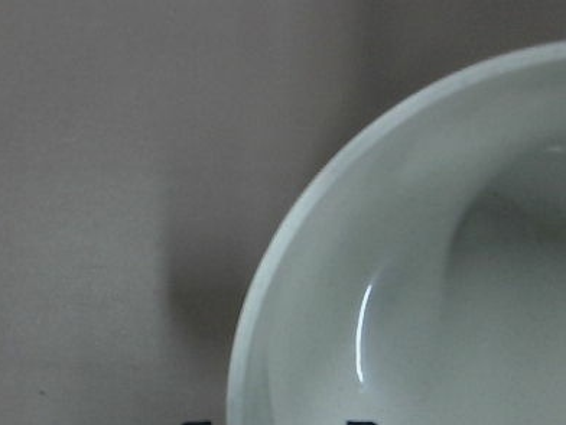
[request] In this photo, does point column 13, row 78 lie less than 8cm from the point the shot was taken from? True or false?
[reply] False
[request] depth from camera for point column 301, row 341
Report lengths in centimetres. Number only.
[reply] 18.6
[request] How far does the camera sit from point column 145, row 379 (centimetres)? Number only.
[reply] 20.7
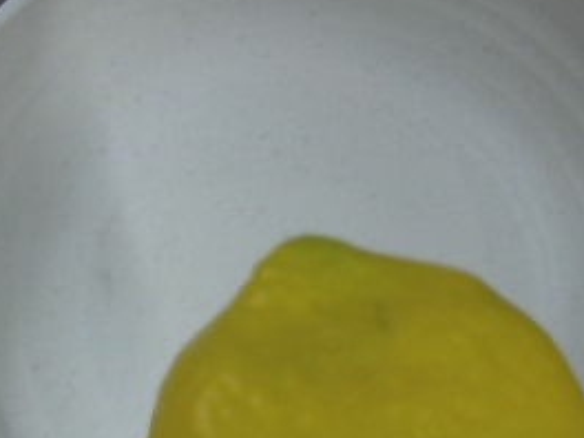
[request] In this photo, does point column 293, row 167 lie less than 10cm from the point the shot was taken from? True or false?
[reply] False
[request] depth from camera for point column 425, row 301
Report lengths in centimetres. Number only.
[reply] 12.9
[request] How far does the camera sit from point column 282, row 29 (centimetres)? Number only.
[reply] 23.9
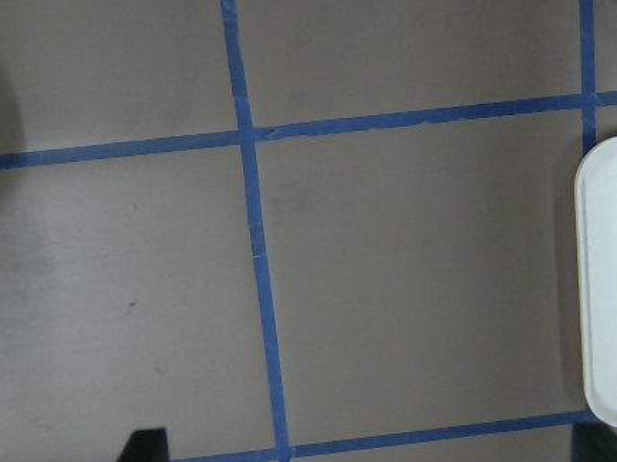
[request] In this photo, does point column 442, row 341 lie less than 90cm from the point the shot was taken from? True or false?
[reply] True
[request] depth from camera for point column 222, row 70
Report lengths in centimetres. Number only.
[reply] 43.5
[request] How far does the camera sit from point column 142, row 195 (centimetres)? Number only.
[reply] 45.4
